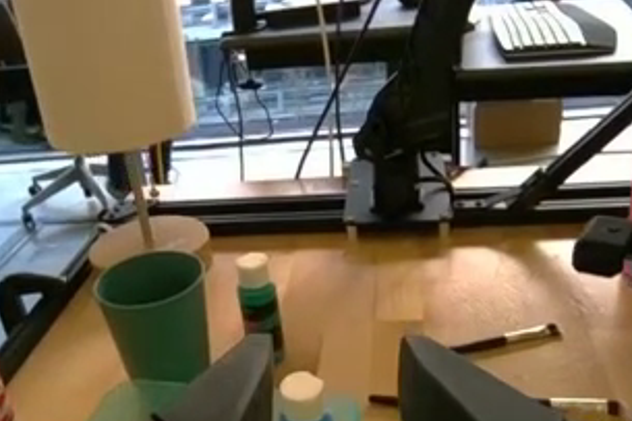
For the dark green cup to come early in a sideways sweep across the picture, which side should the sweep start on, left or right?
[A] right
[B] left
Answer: [B]
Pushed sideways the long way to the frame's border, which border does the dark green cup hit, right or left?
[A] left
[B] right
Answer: [B]
